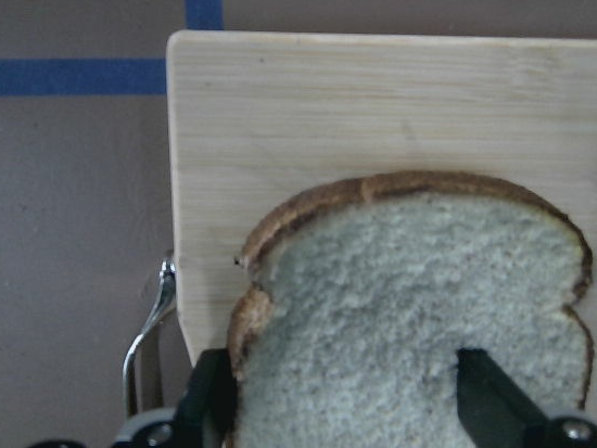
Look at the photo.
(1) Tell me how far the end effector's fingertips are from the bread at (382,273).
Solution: 47 mm from the fingertips.
